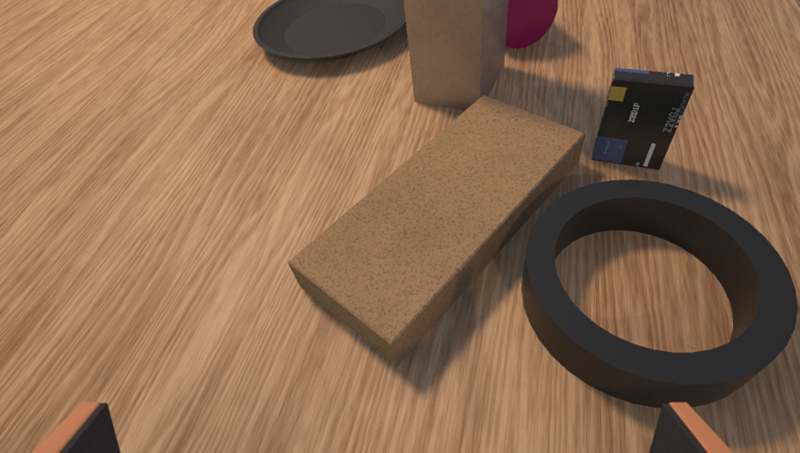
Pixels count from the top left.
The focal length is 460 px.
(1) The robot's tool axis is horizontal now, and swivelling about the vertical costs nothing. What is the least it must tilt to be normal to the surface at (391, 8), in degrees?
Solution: 66°.
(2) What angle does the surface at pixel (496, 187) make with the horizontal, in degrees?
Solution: 0°.
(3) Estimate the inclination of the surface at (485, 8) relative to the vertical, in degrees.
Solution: 0°.
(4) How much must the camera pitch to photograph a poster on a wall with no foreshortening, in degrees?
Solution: 49°.
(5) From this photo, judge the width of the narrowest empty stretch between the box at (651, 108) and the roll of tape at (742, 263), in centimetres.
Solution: 3.5 centimetres.
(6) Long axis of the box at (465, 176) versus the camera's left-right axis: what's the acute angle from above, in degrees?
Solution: 48°.
